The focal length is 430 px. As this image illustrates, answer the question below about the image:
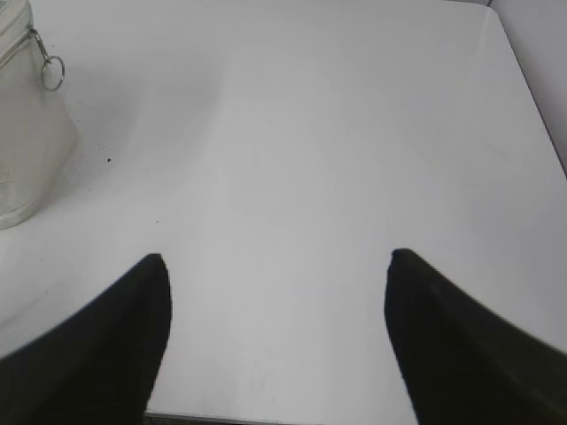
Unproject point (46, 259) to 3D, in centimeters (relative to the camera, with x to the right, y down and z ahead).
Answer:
(-19.2, 5.1, 35.2)

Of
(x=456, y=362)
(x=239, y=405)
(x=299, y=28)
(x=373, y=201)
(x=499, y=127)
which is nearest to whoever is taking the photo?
(x=456, y=362)

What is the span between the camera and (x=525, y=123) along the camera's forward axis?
1.568 ft

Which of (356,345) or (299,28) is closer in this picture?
(356,345)

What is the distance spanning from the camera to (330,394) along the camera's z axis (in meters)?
0.306

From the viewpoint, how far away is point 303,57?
0.521 metres

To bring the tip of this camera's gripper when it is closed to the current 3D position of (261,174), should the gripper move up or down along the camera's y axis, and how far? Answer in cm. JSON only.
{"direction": "up", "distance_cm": 4.6}

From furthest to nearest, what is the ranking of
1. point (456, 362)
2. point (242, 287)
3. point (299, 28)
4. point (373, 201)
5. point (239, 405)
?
point (299, 28), point (373, 201), point (242, 287), point (239, 405), point (456, 362)

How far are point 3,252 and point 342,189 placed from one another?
0.291 m

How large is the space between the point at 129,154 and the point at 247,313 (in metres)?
0.197

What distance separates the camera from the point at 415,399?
10.3 cm

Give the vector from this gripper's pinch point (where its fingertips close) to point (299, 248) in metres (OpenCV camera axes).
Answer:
(0.013, 0.019, 0.250)

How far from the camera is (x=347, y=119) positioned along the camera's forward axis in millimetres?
464

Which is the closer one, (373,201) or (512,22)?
(373,201)

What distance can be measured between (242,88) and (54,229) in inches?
9.32

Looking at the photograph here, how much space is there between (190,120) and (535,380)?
1.383ft

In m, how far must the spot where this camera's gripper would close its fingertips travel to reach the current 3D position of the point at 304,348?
0.221

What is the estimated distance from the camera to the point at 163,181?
0.403 metres

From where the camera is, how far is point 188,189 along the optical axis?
39.9 centimetres

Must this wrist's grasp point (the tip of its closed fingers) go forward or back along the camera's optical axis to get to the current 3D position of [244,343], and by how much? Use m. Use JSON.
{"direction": "forward", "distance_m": 0.202}

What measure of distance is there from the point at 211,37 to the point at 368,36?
0.196m

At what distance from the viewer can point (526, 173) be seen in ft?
1.435

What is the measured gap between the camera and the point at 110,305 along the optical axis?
8.9 cm

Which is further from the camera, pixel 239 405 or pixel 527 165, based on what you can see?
pixel 527 165

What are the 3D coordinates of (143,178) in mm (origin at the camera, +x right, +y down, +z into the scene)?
(-131, -17, 404)

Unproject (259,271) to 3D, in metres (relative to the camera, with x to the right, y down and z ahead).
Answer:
(-0.022, 0.062, 0.356)

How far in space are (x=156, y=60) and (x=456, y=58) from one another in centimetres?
36.0
